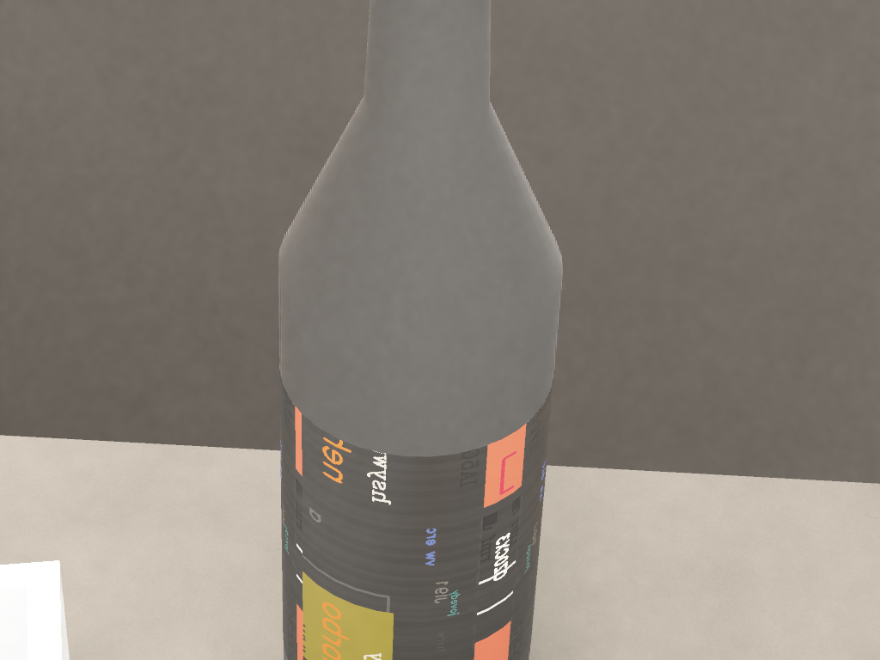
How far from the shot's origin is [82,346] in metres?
1.179

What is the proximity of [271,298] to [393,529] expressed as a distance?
20.61 inches

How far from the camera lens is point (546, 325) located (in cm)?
61.8

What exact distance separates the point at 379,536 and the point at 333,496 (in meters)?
0.017

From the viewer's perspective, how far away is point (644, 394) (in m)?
1.183

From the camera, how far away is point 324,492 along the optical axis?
642mm

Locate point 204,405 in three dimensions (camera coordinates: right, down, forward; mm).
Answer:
(-120, 38, 1201)

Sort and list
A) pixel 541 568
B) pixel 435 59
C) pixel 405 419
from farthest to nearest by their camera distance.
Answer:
pixel 541 568, pixel 405 419, pixel 435 59

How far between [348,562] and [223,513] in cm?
16.8

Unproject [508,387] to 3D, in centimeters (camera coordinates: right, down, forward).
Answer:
(1.8, 1.5, 61.6)

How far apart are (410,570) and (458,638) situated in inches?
1.34

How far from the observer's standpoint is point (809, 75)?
105.5cm

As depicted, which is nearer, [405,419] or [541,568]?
[405,419]

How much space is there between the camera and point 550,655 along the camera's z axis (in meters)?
0.769

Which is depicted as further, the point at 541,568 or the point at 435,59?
the point at 541,568

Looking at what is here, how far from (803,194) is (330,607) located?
0.495 meters

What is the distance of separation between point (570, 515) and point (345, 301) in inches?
9.52

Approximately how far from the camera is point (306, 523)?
657 millimetres

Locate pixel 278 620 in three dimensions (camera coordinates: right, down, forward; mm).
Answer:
(-53, 96, 777)

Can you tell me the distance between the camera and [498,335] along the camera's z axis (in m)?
0.602

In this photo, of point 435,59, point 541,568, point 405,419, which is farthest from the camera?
point 541,568

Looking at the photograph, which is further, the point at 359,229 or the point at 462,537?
the point at 462,537

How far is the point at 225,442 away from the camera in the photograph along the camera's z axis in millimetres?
1217
